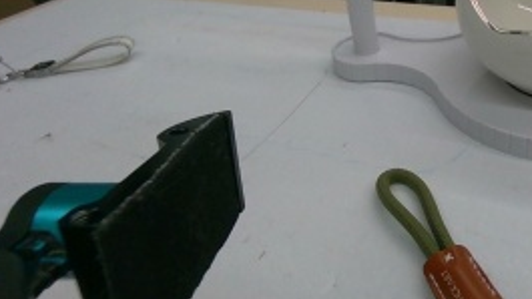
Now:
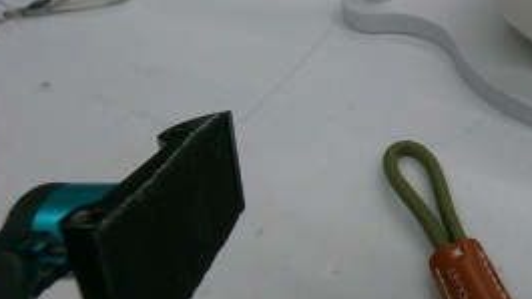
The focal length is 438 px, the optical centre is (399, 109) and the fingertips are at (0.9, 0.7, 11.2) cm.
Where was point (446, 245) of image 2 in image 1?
[438, 253]
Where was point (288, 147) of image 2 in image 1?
[286, 180]
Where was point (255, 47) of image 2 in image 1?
[252, 96]
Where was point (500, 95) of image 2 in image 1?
[479, 126]
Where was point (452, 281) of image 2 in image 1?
[445, 282]
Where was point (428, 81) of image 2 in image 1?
[414, 120]
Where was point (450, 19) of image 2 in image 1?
[432, 66]
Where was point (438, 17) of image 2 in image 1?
[421, 65]
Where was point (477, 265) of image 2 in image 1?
[467, 268]
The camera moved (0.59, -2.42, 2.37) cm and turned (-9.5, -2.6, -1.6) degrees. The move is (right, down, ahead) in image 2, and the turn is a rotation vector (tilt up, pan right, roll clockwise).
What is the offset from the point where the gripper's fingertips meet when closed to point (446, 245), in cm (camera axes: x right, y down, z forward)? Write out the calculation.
Same point in image 1: (438, 253)
Lens distortion: small
Corrected for the turn = (438, 253) rotated by (9.5, 2.6, 1.6) degrees = (453, 178)
Shift in y = 178 − 245 = -67 px
Pixels from centre = 178 − 109 = 69 px
Depth = (focal length × move down − pixels from centre × move ahead) ÷ shift = (438 × (-2.42) − 69 × 2.37) ÷ (-67) = (-1059.96 − 163.53) ÷ (-67) = -1223.49 ÷ (-67) = 18.3 cm
Right of the camera = (x − centre x) × depth ÷ focal length = (446 − 399) × 18.3 ÷ 438 = 2.0 cm
Down from the camera = (y − centre y) × depth ÷ focal length = (245 − 109) × 18.3 ÷ 438 = 5.7 cm
Offset = (right, down, depth) − fingertips = (2.0, 5.7, 18.3) − (0.9, 0.7, 11.2) = (1.1, 5.0, 7.1) cm
Would closing now pinch that exact spot? no
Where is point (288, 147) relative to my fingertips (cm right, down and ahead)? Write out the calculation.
Same point in image 1: (286, 180)
Lens distortion: small
Corrected for the turn = (286, 180) rotated by (9.5, 2.6, 1.6) degrees = (307, 104)
Shift in y = 104 − 147 = -43 px
Pixels from centre = 104 − 109 = -5 px
Depth = (focal length × move down − pixels from centre × move ahead) ÷ shift = (438 × (-2.42) − (-5) × 2.37) ÷ (-43) = (-1059.96 − (-11.85)) ÷ (-43) = -1048.11 ÷ (-43) = 24.4 cm
Right of the camera = (x − centre x) × depth ÷ focal length = (288 − 399) × 24.4 ÷ 438 = -6.2 cm
Down from the camera = (y − centre y) × depth ÷ focal length = (147 − 109) × 24.4 ÷ 438 = 2.1 cm
Offset = (right, down, depth) − fingertips = (-6.2, 2.1, 24.4) − (0.9, 0.7, 11.2) = (-7.1, 1.4, 13.2) cm
Would closing now pinch that exact spot? no
